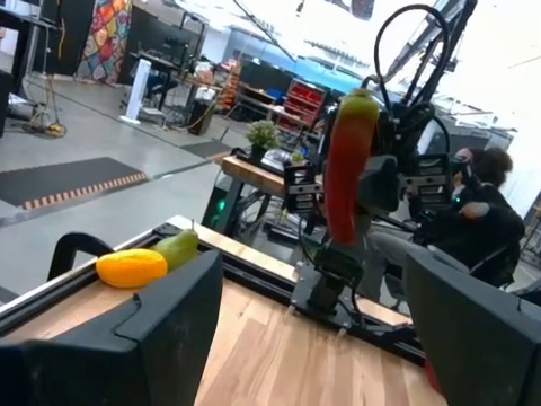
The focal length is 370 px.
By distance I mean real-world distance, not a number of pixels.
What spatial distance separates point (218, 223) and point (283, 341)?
155.4 centimetres

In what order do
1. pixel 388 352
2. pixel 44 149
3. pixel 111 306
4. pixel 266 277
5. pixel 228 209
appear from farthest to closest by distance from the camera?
1. pixel 44 149
2. pixel 228 209
3. pixel 266 277
4. pixel 388 352
5. pixel 111 306

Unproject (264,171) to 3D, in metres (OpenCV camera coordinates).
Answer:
(-0.028, -0.152, 1.804)

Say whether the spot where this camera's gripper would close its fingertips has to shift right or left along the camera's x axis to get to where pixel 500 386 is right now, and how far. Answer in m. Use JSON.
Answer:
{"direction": "right", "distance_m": 0.027}

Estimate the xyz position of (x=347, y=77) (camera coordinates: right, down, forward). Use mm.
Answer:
(1123, -1820, 5248)

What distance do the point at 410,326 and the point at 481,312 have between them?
705 mm

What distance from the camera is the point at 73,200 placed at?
106.66 inches

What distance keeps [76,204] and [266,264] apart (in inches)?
89.67

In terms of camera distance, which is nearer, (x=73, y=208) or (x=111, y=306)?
(x=111, y=306)

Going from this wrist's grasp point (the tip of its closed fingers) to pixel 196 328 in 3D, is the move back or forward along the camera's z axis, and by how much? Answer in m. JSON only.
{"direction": "back", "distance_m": 0.025}

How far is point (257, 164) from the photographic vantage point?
187.9cm

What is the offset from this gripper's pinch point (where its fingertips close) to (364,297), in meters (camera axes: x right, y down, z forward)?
(0.197, 0.192, 0.702)

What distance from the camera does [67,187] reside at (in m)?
2.85

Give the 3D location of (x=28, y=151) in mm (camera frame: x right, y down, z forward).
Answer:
(-2079, -440, 3219)

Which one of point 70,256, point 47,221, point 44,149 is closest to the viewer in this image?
point 70,256

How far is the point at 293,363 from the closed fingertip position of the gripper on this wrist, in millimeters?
524

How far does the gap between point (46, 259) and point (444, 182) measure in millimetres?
2127

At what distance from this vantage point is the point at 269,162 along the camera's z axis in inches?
76.44

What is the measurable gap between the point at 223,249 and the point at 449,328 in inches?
29.90

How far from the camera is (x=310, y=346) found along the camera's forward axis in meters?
0.63

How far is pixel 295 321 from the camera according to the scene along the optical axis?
2.254 ft

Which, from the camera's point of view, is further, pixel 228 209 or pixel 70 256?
pixel 228 209

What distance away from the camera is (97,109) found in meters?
5.29

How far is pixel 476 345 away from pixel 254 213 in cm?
271.7

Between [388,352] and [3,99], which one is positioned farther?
[3,99]

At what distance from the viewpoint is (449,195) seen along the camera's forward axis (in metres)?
0.39

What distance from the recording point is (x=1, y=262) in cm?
184.3
